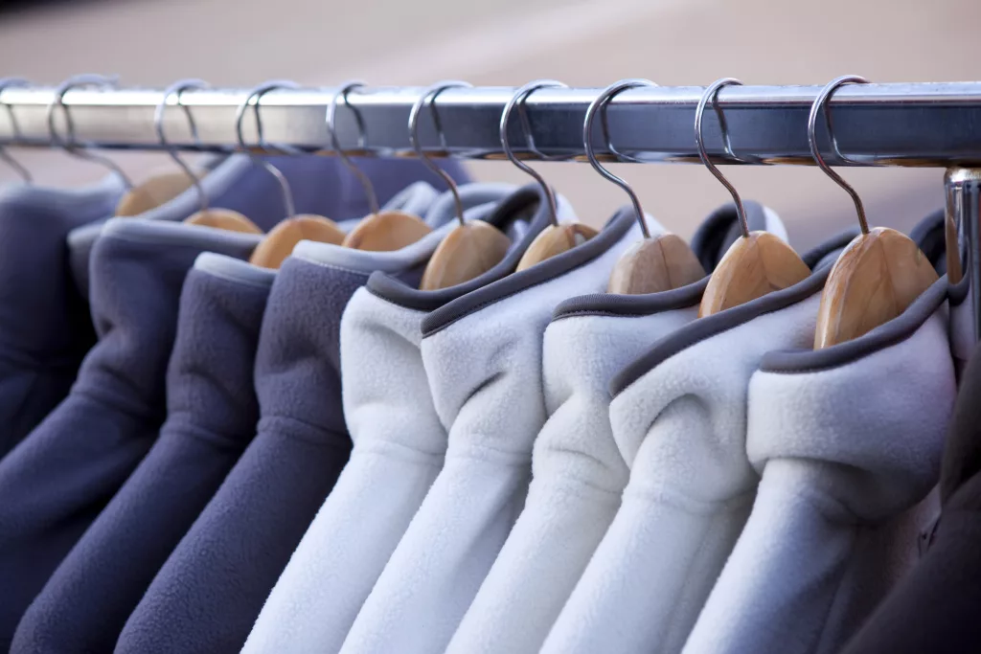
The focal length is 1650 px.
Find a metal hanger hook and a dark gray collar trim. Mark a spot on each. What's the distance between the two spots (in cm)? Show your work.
Metal hanger hook: at (831, 133), depth ≈ 69.5 cm
Dark gray collar trim: at (733, 316), depth ≈ 69.1 cm
Offset across the image ≈ 8.8 cm
Depth offset = 69.5 − 69.1 = 0.4 cm
Total distance = √(offset across the image² + depth offset²) = √(8.8² + 0.4²) = 8.8 cm
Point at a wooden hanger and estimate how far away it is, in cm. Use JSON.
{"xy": [864, 261], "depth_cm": 69.8}
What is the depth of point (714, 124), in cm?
73.8
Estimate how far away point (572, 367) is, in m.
0.732
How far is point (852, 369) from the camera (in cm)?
65.0
